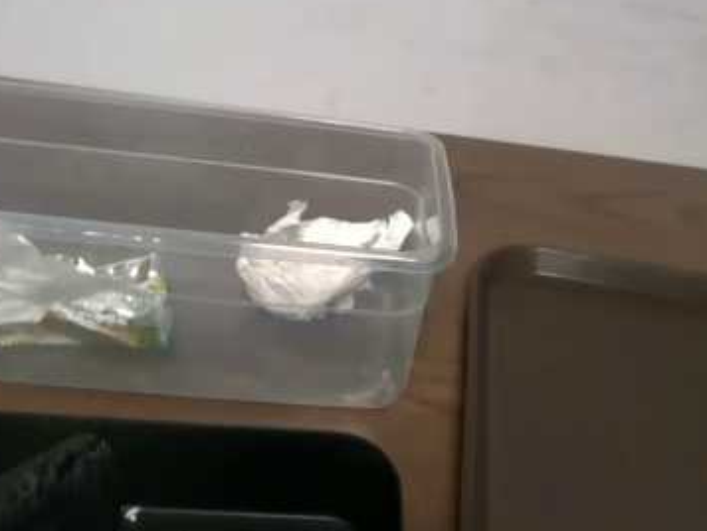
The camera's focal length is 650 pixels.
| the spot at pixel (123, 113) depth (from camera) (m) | 0.361 |
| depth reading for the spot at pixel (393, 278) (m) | 0.268 |
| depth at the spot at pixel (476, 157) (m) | 0.572 |
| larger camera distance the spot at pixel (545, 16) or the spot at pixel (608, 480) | spot at pixel (545, 16) |
